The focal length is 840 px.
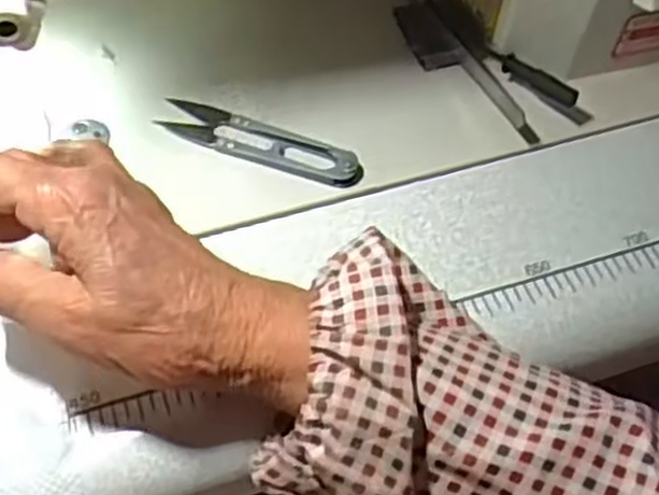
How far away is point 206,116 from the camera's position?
42.0 cm

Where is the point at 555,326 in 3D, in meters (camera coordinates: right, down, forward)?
(0.099, 0.035, 0.366)

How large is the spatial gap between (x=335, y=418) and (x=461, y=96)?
0.208 meters

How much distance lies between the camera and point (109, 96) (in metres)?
0.426

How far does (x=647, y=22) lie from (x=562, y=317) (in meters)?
0.165

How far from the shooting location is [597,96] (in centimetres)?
44.0

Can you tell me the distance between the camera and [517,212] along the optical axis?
39.7 cm

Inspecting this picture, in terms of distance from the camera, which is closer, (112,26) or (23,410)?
(23,410)

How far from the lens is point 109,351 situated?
0.288 metres

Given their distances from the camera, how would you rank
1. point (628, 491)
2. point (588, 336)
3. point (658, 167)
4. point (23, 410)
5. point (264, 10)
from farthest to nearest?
point (264, 10) → point (658, 167) → point (588, 336) → point (23, 410) → point (628, 491)

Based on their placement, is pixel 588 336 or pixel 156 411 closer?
pixel 156 411

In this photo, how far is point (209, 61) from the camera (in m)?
0.444

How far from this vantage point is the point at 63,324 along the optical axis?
0.288 m

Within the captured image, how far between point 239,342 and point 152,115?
0.548 ft

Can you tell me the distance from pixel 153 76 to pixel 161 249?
6.49 inches

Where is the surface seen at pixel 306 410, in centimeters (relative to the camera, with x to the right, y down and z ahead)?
(-0.8, 5.8, 29.7)

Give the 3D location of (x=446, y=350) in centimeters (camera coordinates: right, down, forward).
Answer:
(4.4, 3.9, 31.5)

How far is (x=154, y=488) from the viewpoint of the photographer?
1.071 ft

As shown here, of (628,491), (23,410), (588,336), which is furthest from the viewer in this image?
(588,336)

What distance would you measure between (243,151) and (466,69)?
12.6 cm

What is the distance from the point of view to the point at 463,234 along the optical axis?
390 mm

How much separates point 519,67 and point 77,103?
0.223 m

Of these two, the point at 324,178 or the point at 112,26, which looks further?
the point at 112,26
